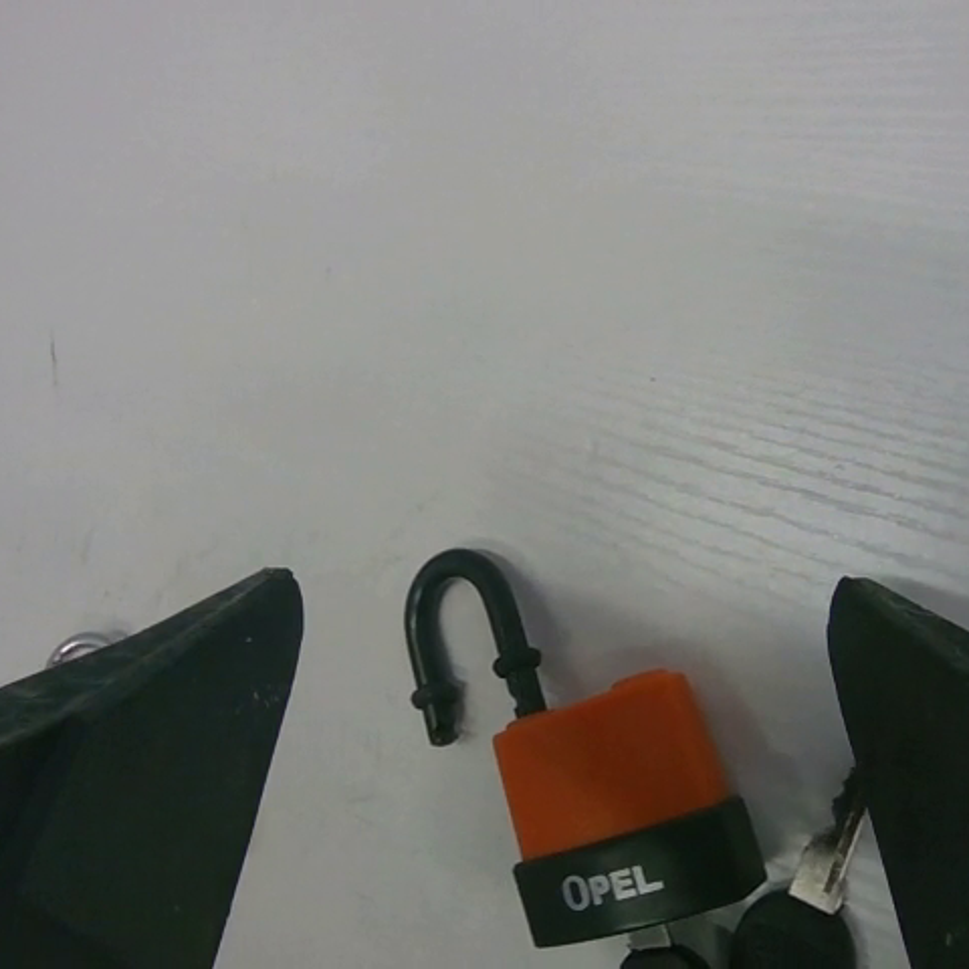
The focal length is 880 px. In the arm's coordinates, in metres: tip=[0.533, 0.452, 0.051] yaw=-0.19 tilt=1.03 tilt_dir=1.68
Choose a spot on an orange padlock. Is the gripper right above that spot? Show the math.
Orange padlock: pixel (618, 810)
Where the gripper would land: (642, 585)
Error right in the picture: about 0.004 m
Error up in the picture: about -0.040 m
Picture right, in the arm's axes = (cos(yaw), sin(yaw)) = (cos(-0.19), sin(-0.19)) = (0.982, -0.189)
Picture up, in the arm's axes = (-sin(yaw), cos(yaw)) = (0.189, 0.982)
Move = error right * picture right + error up * picture up = 0.004 * (0.982, -0.189) + (-0.040) * (0.189, 0.982) = (-0.004, -0.040) m
Goal = tip + move = (0.533, 0.452) + (-0.004, -0.040) = (0.529, 0.412) m
Distance to move = sqrt((-0.004)^2 + (-0.040)^2) = 0.040 m
Lined up (within 0.02 m)? 0.040 >= 0.02, so no
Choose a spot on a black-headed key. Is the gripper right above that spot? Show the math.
Black-headed key: pixel (818, 875)
Where the gripper would land: (642, 585)
Error right in the picture: about 0.035 m
Error up in the picture: about -0.053 m
Picture right, in the arm's axes = (cos(yaw), sin(yaw)) = (cos(-0.19), sin(-0.19)) = (0.982, -0.189)
Picture up, in the arm's axes = (-sin(yaw), cos(yaw)) = (0.189, 0.982)
Move = error right * picture right + error up * picture up = 0.035 * (0.982, -0.189) + (-0.053) * (0.189, 0.982) = (0.024, -0.059) m
Goal = tip + move = (0.533, 0.452) + (0.024, -0.059) = (0.557, 0.393) m
Distance to move = sqrt(0.024^2 + (-0.059)^2) = 0.064 m
Lined up (within 0.02 m)? 0.064 >= 0.02, so no
